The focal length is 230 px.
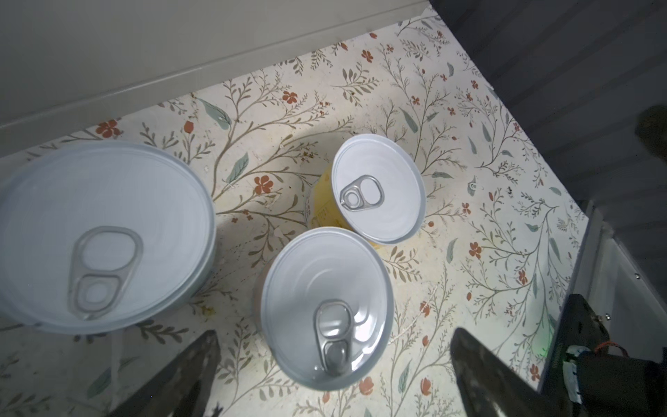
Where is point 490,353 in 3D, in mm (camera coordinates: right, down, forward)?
(52, 45, 78)

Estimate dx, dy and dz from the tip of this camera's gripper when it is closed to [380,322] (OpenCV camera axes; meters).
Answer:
(0.027, 0.009, 0.039)

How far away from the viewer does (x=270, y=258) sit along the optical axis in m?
0.177

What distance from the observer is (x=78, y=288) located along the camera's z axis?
3.51 inches

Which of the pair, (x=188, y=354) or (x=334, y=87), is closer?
(x=188, y=354)

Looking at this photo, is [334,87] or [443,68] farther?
[443,68]

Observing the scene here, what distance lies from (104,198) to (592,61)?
567 millimetres

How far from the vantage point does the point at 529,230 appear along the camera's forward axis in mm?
314

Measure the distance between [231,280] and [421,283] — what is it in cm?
16.7

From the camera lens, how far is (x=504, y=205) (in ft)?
1.011

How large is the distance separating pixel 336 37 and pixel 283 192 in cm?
18.6

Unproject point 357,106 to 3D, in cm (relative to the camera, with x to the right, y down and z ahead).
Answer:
(2.6, -10.4, 25.7)

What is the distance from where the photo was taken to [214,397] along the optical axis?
142 mm

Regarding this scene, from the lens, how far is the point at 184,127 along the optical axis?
179 millimetres

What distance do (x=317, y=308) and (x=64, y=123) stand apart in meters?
0.185

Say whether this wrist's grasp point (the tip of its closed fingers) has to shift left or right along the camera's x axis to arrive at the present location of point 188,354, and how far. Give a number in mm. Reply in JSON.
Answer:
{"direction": "left", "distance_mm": 48}

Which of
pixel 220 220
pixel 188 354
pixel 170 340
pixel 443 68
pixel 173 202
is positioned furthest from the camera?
pixel 443 68

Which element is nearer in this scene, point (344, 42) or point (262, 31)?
point (262, 31)

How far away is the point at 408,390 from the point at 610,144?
47.8 centimetres

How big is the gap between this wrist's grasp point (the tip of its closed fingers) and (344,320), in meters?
0.033

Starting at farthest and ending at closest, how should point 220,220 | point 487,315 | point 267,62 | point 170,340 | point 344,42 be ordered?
point 344,42 → point 487,315 → point 267,62 → point 220,220 → point 170,340

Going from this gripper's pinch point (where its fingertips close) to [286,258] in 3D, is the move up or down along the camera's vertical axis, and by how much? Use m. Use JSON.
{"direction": "up", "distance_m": 0.027}

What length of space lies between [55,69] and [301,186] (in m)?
0.149

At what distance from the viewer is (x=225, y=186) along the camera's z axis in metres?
0.179

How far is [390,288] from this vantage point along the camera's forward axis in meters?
0.140

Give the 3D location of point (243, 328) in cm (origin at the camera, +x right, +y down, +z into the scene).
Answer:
(-6.1, 7.5, 15.8)

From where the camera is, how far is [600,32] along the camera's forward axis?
0.324 meters
